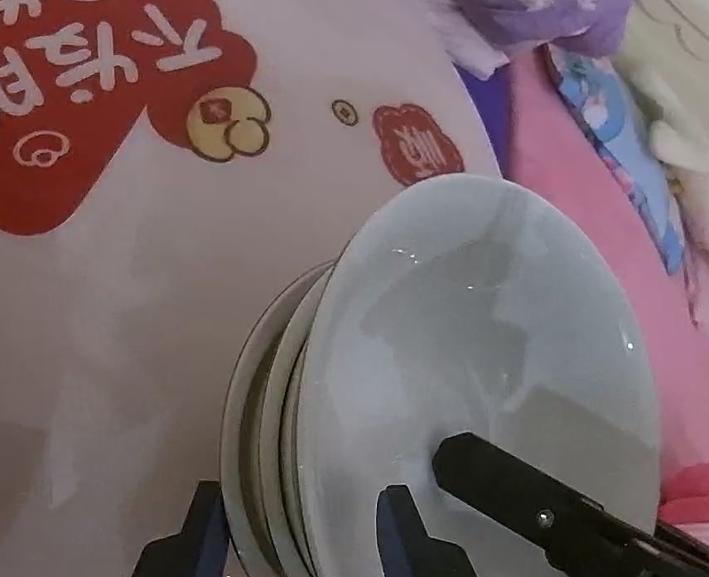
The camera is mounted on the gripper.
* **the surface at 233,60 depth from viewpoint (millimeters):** 274
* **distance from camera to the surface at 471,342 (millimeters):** 178
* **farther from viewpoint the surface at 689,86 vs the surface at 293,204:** surface at 689,86
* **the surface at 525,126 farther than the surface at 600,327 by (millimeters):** 751
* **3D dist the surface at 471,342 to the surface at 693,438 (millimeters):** 1443
